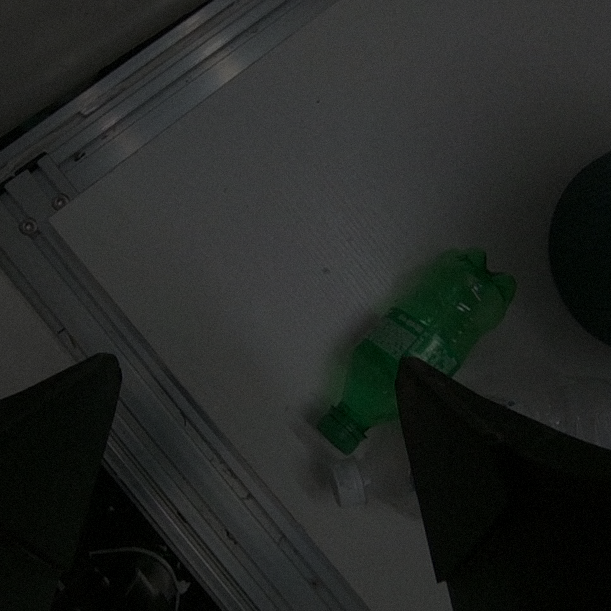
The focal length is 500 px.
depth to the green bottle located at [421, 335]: 31 cm
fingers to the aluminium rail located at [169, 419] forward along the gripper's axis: 9 cm
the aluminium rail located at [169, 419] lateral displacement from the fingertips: left by 7 cm
